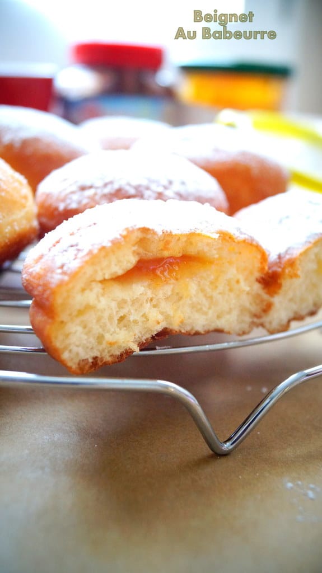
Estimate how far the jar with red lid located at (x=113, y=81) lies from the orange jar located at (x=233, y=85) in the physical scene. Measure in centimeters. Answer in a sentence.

In the real scene, the orange jar located at (x=233, y=85) and the jar with red lid located at (x=113, y=81) are separated by 10.3 cm, point to point.

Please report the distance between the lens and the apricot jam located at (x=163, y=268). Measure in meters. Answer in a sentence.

The apricot jam located at (x=163, y=268) has a depth from the camera of 0.257 m.

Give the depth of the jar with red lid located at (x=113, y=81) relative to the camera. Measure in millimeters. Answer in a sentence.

In this image, the depth of the jar with red lid located at (x=113, y=81) is roughly 563 mm.

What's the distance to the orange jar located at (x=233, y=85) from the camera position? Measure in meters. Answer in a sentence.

Along the camera's viewing axis, the orange jar located at (x=233, y=85) is 0.608 m out.

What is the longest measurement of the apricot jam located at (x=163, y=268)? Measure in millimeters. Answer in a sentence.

The physical length of the apricot jam located at (x=163, y=268) comes to roughly 31 mm.

